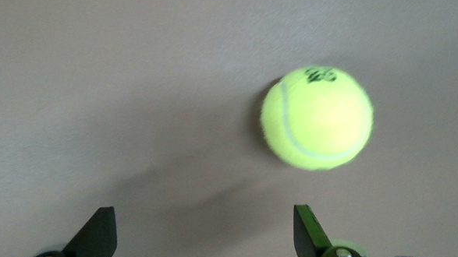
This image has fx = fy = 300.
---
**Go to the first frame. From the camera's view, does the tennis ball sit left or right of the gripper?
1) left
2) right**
2

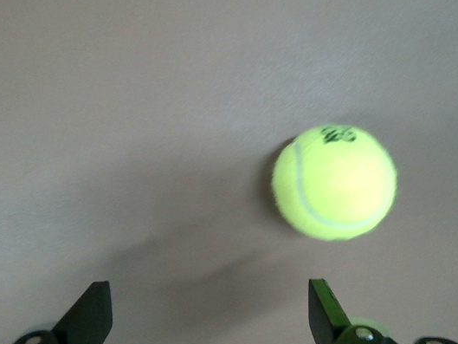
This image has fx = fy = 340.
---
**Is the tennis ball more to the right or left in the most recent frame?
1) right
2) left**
1

